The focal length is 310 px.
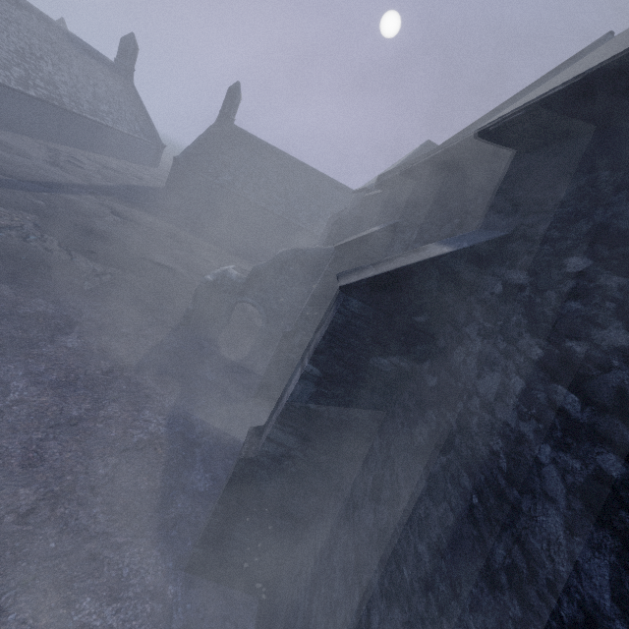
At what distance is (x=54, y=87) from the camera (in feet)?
85.9

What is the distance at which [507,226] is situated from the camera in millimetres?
3025

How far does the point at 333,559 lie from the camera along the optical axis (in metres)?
3.25

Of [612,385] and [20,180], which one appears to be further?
[20,180]

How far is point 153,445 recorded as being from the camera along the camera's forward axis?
614cm

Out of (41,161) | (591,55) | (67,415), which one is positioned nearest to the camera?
(67,415)

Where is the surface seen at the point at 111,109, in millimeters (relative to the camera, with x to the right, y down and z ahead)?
(-21638, -21848, 33531)

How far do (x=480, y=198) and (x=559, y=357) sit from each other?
2633 millimetres

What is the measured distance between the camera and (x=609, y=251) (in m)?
1.90

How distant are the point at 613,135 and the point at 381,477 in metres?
3.38

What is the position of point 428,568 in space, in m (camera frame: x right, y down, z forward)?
(0.76, 1.70, 2.10)

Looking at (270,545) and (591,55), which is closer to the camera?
(270,545)

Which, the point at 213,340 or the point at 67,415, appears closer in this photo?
the point at 67,415

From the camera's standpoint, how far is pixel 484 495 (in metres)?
1.95

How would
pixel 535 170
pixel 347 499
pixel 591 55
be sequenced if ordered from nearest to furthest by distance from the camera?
pixel 535 170, pixel 347 499, pixel 591 55

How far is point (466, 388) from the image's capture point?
2541mm

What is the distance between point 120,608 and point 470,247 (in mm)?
5906

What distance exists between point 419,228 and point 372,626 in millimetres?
5178

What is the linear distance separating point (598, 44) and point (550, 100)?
11894 millimetres

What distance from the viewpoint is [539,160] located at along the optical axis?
3.03m

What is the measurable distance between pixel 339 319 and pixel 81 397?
6051 millimetres

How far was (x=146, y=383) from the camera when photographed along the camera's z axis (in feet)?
24.5

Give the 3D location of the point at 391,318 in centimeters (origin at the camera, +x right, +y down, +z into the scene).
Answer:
(79, 5, 323)
